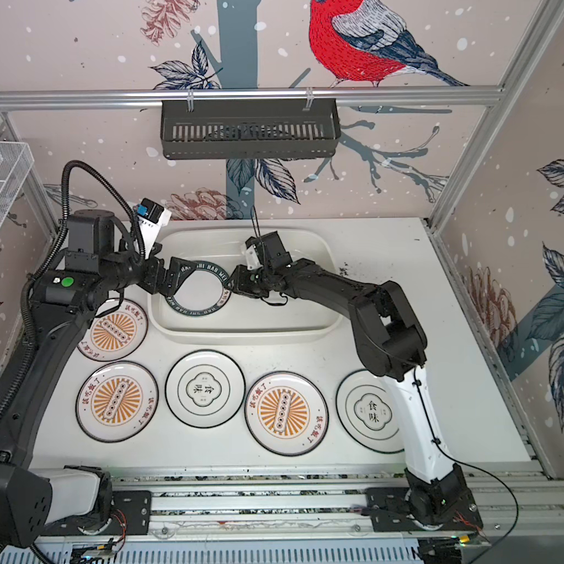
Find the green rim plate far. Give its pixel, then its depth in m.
(200, 294), 1.047 m
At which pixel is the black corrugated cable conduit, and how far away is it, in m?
(136, 227), 0.624 m
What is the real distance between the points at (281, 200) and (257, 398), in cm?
60.3
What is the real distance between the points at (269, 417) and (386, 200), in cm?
74.2
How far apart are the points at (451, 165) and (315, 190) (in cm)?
37.5
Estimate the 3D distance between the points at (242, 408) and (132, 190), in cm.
68.7
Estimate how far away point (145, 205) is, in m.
0.643
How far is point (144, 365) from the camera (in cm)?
93.9
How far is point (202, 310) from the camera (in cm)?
100.8
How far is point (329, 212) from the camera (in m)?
1.253
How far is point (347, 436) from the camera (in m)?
0.829
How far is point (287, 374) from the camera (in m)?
0.913
